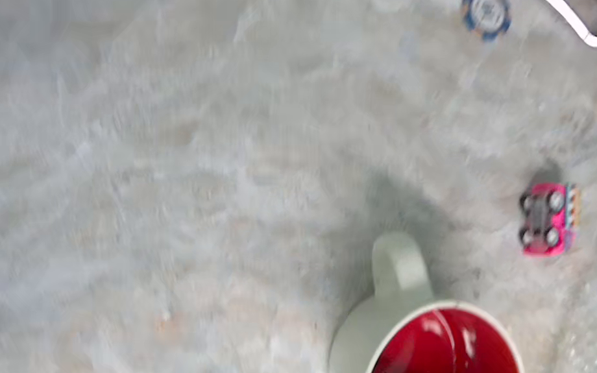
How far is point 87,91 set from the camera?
0.28m

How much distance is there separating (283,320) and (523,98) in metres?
0.23

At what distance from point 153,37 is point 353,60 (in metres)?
0.12

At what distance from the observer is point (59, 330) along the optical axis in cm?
26.3

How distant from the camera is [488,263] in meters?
0.28

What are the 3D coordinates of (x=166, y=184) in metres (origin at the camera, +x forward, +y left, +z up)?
(0.278, 0.070, 0.002)

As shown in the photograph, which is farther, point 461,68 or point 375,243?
point 461,68

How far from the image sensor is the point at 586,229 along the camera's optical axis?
289mm

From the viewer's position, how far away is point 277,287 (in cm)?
27.0

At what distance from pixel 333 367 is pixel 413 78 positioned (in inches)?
7.22

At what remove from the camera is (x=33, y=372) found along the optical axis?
26.0cm

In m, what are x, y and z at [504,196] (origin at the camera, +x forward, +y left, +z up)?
(0.288, -0.147, -0.007)

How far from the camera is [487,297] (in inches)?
10.87

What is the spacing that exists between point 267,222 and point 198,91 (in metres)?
0.09

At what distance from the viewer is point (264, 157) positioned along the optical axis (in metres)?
0.28

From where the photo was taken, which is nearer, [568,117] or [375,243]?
[375,243]

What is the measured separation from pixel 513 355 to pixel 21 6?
316 mm

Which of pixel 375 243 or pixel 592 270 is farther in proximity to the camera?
pixel 592 270

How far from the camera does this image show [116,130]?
28.2 centimetres

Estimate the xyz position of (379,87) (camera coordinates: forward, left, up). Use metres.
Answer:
(0.298, -0.057, 0.065)

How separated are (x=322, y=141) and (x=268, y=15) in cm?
8.5
